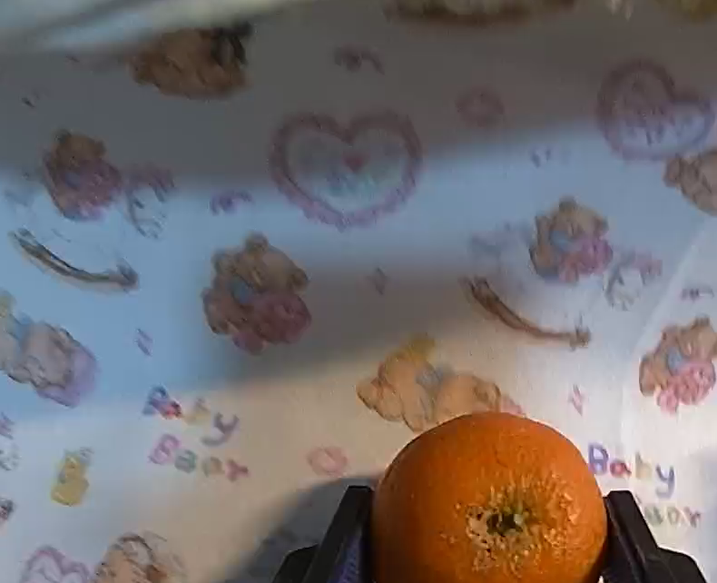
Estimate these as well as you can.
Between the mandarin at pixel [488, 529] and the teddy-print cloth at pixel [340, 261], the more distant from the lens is the teddy-print cloth.
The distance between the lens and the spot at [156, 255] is 5.8 in.
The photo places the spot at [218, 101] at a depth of 4.9 in.
